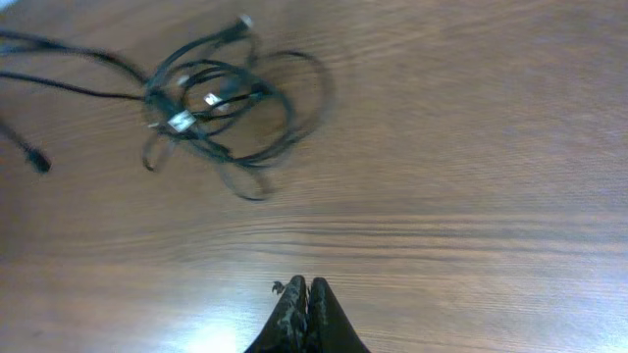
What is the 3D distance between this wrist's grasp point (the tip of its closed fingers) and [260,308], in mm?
255

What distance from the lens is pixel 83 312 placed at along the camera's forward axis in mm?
446

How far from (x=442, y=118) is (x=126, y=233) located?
0.395 meters

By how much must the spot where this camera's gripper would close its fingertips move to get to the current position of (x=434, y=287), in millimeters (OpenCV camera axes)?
(99, 55, 160)

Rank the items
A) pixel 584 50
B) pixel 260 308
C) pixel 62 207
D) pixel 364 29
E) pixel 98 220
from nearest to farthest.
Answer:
1. pixel 584 50
2. pixel 364 29
3. pixel 260 308
4. pixel 98 220
5. pixel 62 207

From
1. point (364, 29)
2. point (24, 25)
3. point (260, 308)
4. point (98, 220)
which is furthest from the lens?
point (24, 25)

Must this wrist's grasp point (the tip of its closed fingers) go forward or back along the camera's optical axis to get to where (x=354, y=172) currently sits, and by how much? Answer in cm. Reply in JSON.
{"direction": "forward", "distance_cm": 18.7}

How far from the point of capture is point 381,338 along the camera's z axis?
0.273 metres

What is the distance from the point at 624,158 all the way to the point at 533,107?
0.204ft

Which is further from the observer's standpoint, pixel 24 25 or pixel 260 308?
pixel 24 25

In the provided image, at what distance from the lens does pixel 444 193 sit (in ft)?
0.825

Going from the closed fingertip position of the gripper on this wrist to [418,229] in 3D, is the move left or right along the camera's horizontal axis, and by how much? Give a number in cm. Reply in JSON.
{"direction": "right", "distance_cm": 8.8}

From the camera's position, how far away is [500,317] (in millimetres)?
235

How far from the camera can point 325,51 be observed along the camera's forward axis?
0.293m

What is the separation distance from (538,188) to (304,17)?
9.62 inches

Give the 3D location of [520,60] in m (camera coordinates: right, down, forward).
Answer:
(0.152, -0.084, 0.229)

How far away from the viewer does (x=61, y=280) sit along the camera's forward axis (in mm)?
468

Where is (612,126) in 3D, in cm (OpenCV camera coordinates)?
(19.9, -3.3, 20.8)

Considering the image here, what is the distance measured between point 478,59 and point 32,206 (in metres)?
0.638

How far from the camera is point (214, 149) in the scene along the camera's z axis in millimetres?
345

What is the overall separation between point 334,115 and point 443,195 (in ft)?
0.380

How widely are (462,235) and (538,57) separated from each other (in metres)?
0.140

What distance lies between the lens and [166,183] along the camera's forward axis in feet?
1.237

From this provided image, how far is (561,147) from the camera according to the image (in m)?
0.219

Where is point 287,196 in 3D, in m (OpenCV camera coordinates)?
(-0.023, 0.020, 0.310)

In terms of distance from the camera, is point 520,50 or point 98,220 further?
point 98,220

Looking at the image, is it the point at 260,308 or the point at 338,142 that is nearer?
the point at 338,142
